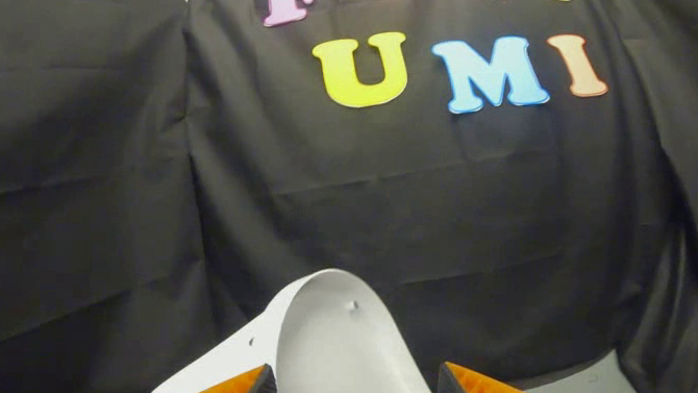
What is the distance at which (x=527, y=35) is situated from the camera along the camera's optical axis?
38.12 inches

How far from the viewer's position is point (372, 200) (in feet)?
3.552

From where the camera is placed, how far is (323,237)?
1.105 metres

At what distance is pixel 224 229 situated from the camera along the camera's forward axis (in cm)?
107.6

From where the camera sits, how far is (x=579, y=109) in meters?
0.949

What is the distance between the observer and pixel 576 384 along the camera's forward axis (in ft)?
2.948

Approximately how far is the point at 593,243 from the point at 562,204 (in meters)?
0.220

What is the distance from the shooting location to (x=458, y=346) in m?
1.058

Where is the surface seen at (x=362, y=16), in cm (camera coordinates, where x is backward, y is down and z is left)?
(-105.7, -75.9, -3.7)

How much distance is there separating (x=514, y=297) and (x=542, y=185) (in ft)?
1.501

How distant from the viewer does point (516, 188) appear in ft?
3.301

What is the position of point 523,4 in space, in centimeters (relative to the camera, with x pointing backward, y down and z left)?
(-95.8, -87.9, -65.6)

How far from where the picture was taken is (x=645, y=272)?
34.82 inches

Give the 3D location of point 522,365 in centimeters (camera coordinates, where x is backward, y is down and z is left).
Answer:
(-102.4, 74.9, -67.7)

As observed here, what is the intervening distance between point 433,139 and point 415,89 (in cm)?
20.5

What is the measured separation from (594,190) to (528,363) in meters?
0.803

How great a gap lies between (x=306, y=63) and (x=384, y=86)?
0.948ft

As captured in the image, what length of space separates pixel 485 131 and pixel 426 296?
664mm
